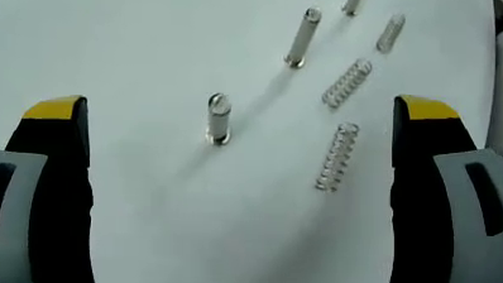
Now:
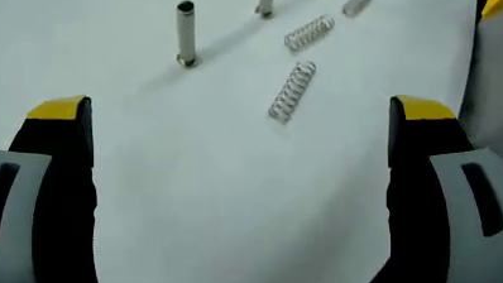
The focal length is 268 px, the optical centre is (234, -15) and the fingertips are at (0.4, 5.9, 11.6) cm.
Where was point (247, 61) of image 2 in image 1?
[281, 125]
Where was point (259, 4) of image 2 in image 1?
[290, 53]
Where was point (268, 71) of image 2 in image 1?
[308, 137]
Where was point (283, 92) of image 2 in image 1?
[327, 161]
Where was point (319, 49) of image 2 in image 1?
[357, 101]
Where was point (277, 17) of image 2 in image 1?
[308, 63]
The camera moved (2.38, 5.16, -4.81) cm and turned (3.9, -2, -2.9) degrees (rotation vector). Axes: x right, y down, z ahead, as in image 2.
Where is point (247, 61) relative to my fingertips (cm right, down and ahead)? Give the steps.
Match in image 1: (281, 125)
Lens distortion: too large to triangulate
Depth: about 20.5 cm
Right of the camera: about 1.0 cm
Down from the camera: about 6.0 cm
Offset = (right, down, depth) - fingertips = (1.0, 6.0, 20.5) - (0.4, 5.9, 11.6) = (0.6, 0.1, 8.9) cm
Between the fingers? no
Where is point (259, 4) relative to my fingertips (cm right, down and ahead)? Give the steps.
Match in image 1: (290, 53)
Lens distortion: small
Without the rotation = (290, 53) rotated by (-3.9, 2, 2.9) degrees = (297, 76)
Parallax in y = 76 - 4 = 72 px
Pixels from centre = 76 - (-15) = 91 px
Depth = (focal length * move down - pixels from centre * move ahead) / parallax = (268 * 5.16 - 91 * (-4.81)) / 72 = (1382.88 - (-437.71)) / 72 = 1820.59 / 72 = 25.3 cm
Right of the camera = (x - centre x) * depth / focal length = (259 - 234) * 25.3 / 268 = 2.4 cm
Down from the camera = (y - centre y) * depth / focal length = (4 - (-15)) * 25.3 / 268 = 1.8 cm
Offset = (right, down, depth) - fingertips = (2.4, 1.8, 25.3) - (0.4, 5.9, 11.6) = (2.0, -4.1, 13.7) cm
Between the fingers? no
